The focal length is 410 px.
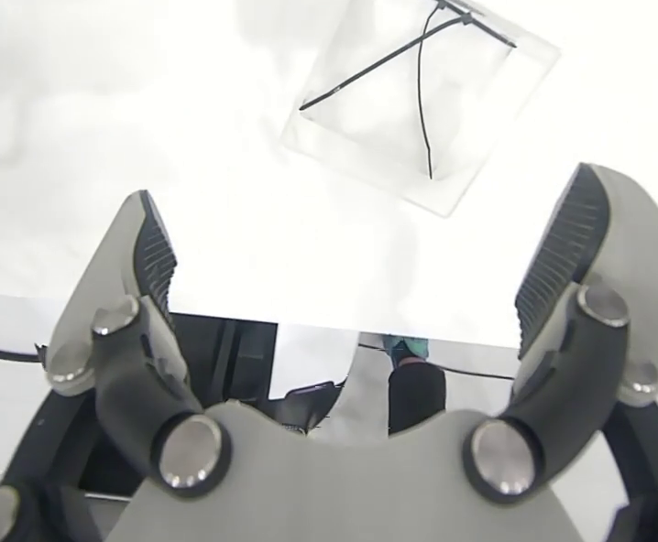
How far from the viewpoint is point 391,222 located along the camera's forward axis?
0.837 feet

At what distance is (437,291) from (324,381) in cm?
58.1

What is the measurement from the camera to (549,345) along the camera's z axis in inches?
3.09

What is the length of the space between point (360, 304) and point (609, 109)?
0.644 ft

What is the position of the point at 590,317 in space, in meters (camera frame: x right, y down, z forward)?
(0.046, 0.007, 0.074)

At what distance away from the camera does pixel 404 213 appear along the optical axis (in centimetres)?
25.1

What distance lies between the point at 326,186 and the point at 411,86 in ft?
0.253

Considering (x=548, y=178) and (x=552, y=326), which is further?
(x=548, y=178)

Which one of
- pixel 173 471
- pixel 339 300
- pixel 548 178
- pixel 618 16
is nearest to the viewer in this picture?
pixel 173 471

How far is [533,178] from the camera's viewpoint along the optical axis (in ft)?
0.756

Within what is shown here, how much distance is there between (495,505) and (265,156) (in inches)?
8.01

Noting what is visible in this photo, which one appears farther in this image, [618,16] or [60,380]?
[618,16]

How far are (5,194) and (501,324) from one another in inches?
13.21

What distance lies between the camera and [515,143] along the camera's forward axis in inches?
8.55

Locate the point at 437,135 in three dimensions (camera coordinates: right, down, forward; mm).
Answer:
(62, -77, 217)

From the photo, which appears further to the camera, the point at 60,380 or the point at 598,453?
the point at 598,453

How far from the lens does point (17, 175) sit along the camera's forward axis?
0.249 m

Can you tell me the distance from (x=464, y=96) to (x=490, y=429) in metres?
0.185

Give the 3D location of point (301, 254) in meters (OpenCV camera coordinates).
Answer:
(-0.017, -0.014, 0.274)

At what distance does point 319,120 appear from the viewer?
0.216 meters

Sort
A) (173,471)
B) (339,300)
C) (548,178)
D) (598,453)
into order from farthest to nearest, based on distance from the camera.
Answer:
(598,453), (339,300), (548,178), (173,471)

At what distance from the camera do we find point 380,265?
277mm

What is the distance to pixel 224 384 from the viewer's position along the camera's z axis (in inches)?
29.97
